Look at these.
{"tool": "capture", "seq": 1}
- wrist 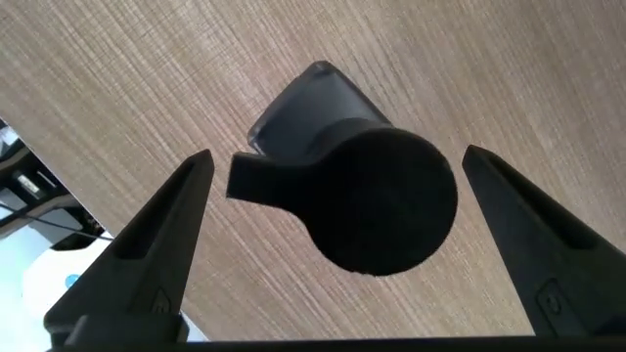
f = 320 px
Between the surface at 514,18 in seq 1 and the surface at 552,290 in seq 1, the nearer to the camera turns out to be the surface at 552,290 in seq 1.
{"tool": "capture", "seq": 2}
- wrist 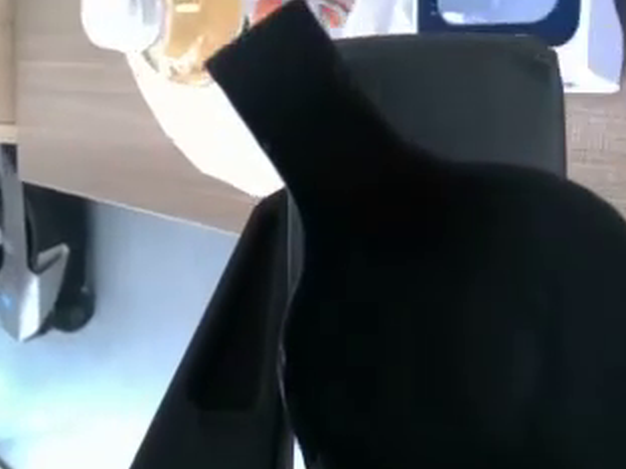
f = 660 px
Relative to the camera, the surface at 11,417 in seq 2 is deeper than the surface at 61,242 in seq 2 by 61.4 cm.
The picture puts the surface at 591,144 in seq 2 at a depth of 33.4 cm.
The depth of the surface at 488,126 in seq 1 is 20.0 cm.
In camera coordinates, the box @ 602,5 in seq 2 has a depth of 29.5 cm.
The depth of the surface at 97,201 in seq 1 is 19.2 cm.
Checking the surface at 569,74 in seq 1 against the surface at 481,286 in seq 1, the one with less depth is the surface at 569,74 in seq 1.
